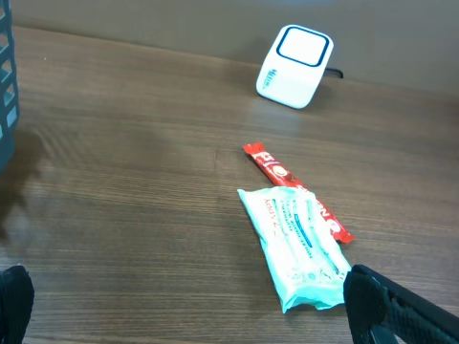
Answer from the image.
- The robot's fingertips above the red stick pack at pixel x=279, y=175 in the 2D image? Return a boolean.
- False.
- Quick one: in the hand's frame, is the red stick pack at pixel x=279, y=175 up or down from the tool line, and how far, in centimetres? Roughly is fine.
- The up/down move of the end effector in its own frame that lines it up with the red stick pack at pixel x=279, y=175 is 9 cm down.
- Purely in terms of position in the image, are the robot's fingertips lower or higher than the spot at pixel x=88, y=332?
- The robot's fingertips are higher in the image.
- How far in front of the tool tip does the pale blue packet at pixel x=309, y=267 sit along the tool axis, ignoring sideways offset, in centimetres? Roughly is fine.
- Approx. 12 cm.
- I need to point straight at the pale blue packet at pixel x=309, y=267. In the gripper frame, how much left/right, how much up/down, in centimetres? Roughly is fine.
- The gripper should go 10 cm right and 11 cm down.
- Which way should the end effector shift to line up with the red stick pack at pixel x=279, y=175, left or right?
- Right.
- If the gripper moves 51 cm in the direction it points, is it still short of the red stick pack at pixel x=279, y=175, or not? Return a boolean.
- False
